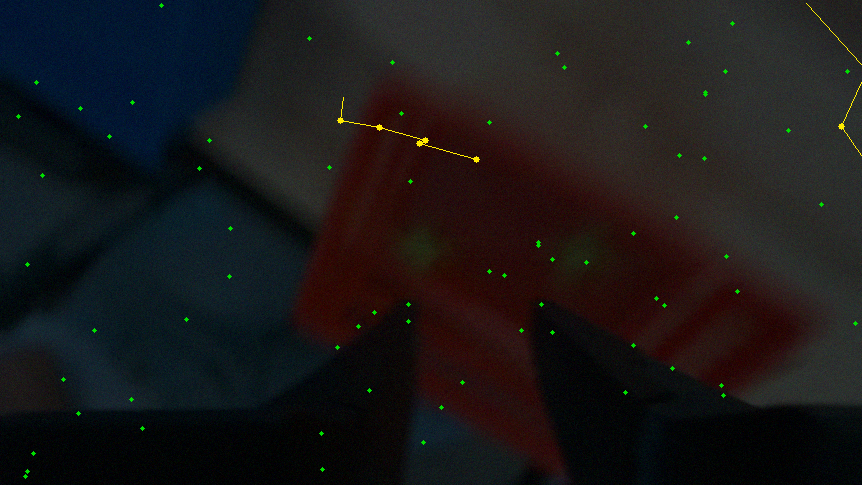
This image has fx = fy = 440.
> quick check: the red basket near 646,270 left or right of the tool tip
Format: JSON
{"result": "right"}
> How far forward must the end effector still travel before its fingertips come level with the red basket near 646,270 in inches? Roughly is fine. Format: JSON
{"result_in": 3}
